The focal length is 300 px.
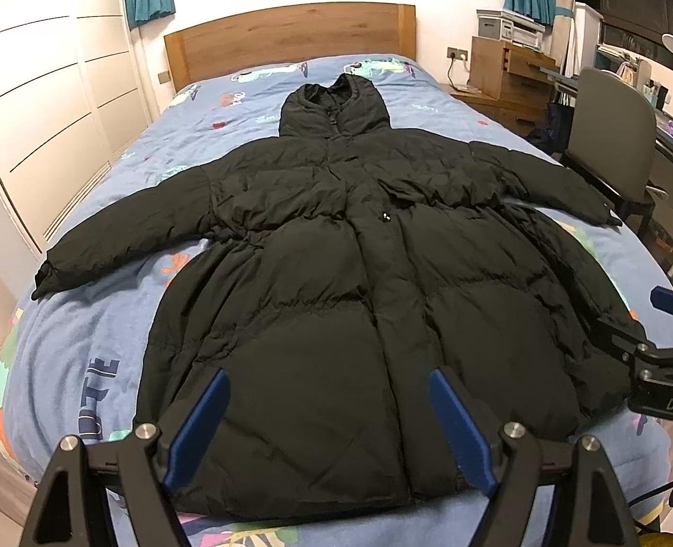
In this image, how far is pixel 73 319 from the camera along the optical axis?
1.026ft

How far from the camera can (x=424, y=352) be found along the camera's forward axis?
226 mm

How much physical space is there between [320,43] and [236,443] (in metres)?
1.963

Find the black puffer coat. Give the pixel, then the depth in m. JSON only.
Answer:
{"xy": [334, 273], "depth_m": 0.282}

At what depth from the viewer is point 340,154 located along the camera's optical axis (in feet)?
1.738

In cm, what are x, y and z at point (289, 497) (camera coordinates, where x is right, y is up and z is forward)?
(-3.2, -15.5, 16.3)

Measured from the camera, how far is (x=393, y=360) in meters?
0.225

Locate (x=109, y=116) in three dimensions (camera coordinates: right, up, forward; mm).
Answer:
(-1209, 872, 1087)

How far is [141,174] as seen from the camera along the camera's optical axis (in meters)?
0.579

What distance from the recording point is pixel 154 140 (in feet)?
2.823

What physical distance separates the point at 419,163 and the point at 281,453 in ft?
1.611

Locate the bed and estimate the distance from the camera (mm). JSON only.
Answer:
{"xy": [91, 350], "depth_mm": 294}

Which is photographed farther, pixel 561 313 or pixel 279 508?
pixel 561 313

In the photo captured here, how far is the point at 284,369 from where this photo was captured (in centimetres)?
22.2

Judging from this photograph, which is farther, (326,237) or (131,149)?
(131,149)

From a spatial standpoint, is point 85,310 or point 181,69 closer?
point 85,310

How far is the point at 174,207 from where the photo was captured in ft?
1.355

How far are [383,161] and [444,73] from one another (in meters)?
1.790

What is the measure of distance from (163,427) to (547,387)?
0.894 ft
